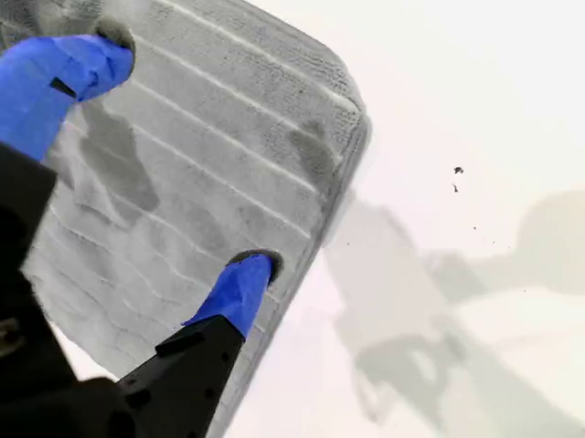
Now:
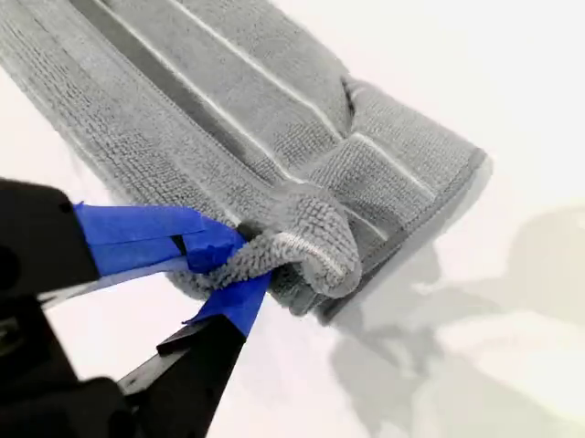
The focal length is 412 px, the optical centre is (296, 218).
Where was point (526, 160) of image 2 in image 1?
[386, 269]
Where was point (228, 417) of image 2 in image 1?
out of view
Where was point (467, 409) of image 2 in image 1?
out of view
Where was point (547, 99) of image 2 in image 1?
[389, 226]
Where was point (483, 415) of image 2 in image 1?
out of view
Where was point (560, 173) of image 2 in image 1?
[410, 279]
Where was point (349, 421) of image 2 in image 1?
out of view
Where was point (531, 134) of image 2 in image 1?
[385, 250]
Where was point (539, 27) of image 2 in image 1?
[373, 176]
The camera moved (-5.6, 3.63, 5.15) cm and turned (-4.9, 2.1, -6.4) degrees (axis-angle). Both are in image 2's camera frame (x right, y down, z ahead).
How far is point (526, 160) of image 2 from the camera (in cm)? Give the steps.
Match in image 1: (386, 269)
Lens distortion: small
Without the rotation = (386, 269) rotated by (4.9, -2.1, 6.4) degrees = (365, 242)
Parallax in x = 365 - 526 = -161 px
Pixels from centre = 365 - 296 = 69 px
Depth = (focal length * move right - pixels from centre * move ahead) / parallax = (412 * (-5.6) - 69 * 5.15) / (-161) = (-2307.2 - 355.35) / (-161) = -2662.55 / (-161) = 16.5 cm
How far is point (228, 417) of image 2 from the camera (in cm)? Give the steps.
Match in image 1: out of view, so can't triangulate
Depth by eye ~ 25.5 cm
